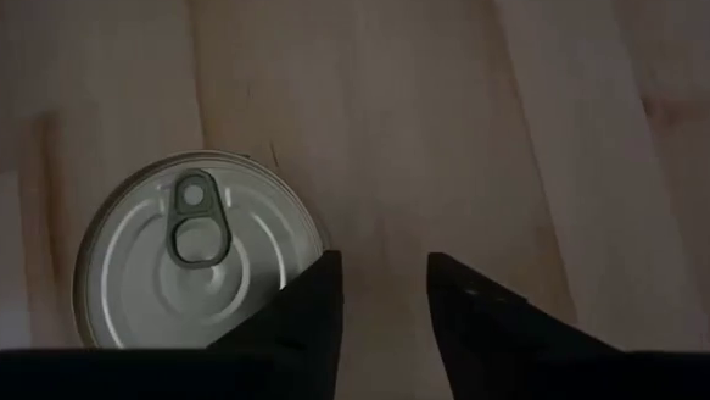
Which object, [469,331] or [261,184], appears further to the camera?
[261,184]

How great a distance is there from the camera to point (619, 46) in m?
0.162

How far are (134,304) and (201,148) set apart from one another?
7.5 centimetres

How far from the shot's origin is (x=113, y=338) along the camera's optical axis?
4.80 inches

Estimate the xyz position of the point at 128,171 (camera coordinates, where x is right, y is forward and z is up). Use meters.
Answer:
(-0.102, 0.176, 0.013)

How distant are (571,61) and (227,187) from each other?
146mm

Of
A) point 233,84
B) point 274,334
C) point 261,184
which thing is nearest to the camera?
point 274,334

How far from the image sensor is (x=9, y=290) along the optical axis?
175 mm

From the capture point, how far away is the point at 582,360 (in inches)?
1.89

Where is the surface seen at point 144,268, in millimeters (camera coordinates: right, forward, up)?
(-68, 126, -22)

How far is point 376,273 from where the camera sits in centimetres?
16.1

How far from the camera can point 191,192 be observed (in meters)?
0.127

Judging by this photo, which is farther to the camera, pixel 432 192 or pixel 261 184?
pixel 432 192

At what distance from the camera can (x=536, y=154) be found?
160 mm

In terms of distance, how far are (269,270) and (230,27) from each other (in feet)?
0.392

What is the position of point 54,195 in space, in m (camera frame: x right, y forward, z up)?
(-0.138, 0.179, 0.002)

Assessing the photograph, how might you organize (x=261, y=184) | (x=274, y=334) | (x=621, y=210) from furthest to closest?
1. (x=621, y=210)
2. (x=261, y=184)
3. (x=274, y=334)

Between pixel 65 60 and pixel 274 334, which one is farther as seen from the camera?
pixel 65 60

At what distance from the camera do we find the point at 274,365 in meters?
0.045

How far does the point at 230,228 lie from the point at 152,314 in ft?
0.120

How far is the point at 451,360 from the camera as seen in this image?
0.089 metres

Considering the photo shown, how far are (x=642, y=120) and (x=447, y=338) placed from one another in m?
0.133

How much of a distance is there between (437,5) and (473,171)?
0.245 feet
